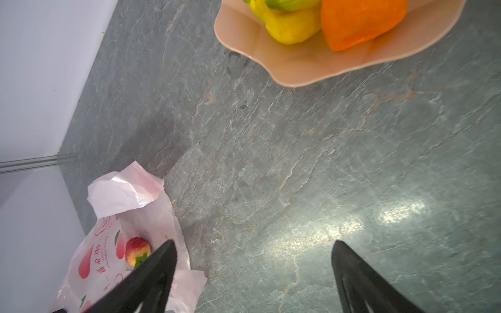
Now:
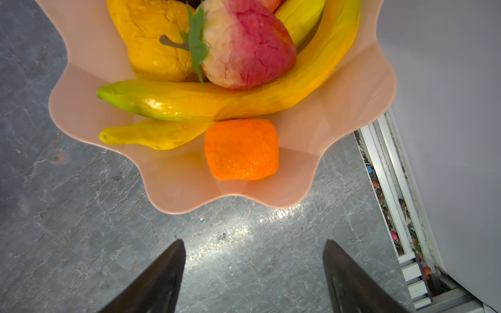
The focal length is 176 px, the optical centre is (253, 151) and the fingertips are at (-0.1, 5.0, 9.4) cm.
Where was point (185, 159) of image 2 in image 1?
[299, 58]
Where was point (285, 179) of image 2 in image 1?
[416, 28]
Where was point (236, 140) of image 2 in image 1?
out of view
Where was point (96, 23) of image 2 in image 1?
out of view
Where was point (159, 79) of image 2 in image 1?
out of view
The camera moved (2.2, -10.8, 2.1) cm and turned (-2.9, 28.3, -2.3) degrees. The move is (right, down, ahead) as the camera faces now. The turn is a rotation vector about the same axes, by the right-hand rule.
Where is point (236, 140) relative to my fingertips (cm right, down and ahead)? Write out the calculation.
In image 1: out of view, so can't triangulate
Depth ≈ 12.2 cm
Right of the camera = (x - centre x) × depth / focal length = (236 - 253) × 12.2 / 176 = -1.2 cm
Down from the camera = (y - centre y) × depth / focal length = (140 - 151) × 12.2 / 176 = -0.8 cm
From the fingertips = (right, down, depth) - fingertips = (-1.2, -0.8, 12.2) - (-0.1, 5.0, 9.4) = (-1.1, -5.8, 2.8) cm
Is that point where the fingertips would close? no
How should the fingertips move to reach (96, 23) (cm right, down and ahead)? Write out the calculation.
In image 1: out of view, so can't triangulate
Depth ≈ 13.8 cm
Right of the camera ≈ -12.4 cm
Down from the camera ≈ -9.4 cm
From the fingertips = (right, down, depth) - fingertips = (-12.4, -9.4, 13.8) - (-0.1, 5.0, 9.4) = (-12.3, -14.4, 4.4) cm
Is that point where the fingertips would close? no
